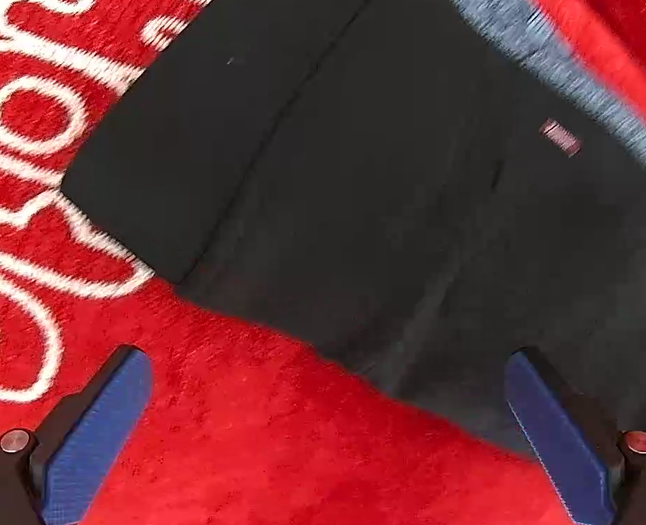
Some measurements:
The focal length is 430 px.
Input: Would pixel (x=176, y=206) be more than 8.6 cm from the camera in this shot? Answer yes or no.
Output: Yes.
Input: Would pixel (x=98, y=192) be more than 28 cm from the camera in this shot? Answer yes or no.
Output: No.
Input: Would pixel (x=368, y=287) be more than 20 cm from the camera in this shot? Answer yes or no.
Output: No.
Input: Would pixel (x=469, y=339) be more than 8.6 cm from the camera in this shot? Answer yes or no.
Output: Yes.
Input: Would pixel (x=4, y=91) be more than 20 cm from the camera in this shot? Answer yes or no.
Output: No.
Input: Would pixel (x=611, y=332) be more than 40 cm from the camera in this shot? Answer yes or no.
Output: No.
